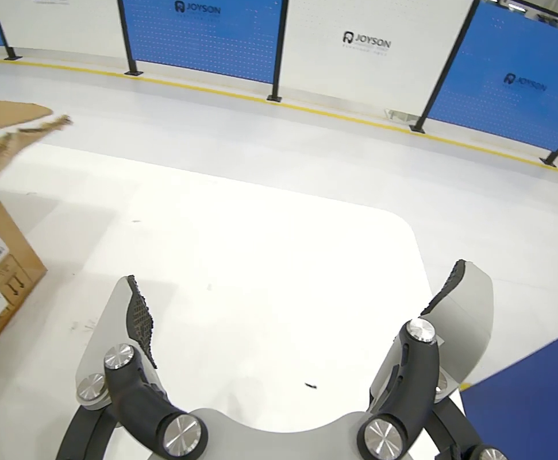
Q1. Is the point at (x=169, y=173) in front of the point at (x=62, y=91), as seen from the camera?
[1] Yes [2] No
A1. 1

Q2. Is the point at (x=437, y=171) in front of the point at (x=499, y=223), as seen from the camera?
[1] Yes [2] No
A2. 2

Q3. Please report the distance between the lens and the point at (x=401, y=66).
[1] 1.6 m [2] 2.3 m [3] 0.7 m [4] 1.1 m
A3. 2

